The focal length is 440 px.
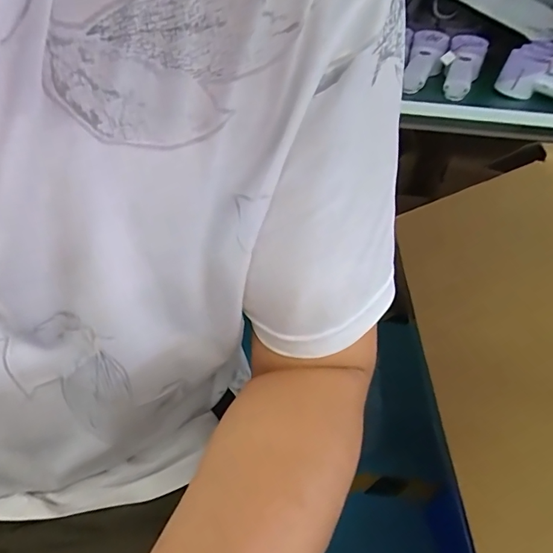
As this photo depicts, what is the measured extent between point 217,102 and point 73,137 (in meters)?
0.063

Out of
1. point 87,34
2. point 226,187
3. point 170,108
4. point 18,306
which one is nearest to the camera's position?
point 87,34

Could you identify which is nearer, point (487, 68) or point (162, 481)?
point (162, 481)

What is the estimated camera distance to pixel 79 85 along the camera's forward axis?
174 mm

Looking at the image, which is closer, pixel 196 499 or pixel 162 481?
pixel 196 499

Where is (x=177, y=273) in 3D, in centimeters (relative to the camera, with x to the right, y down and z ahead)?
(-5.6, -0.2, 24.6)

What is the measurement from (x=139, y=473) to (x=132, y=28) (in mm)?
331

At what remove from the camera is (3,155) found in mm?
181

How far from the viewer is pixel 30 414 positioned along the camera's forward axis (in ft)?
0.955

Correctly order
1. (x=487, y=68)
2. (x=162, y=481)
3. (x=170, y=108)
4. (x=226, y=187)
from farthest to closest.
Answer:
(x=487, y=68), (x=162, y=481), (x=226, y=187), (x=170, y=108)

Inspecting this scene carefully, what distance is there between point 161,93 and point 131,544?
30.0cm

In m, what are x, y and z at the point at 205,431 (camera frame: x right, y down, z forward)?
(-0.064, 0.138, 0.389)

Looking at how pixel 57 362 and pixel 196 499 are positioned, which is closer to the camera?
pixel 196 499

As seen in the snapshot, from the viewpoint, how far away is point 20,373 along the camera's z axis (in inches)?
10.92

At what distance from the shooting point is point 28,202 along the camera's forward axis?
0.198 m

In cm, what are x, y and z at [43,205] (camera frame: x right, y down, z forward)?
(-10.7, -3.3, 20.1)

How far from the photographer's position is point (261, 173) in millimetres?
207

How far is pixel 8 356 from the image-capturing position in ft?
0.885

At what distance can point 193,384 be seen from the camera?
0.326 meters

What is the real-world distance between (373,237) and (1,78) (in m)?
0.190

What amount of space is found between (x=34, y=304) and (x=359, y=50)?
20.6 cm

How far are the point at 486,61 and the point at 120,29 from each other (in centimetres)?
82.8

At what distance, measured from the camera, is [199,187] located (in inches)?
8.30
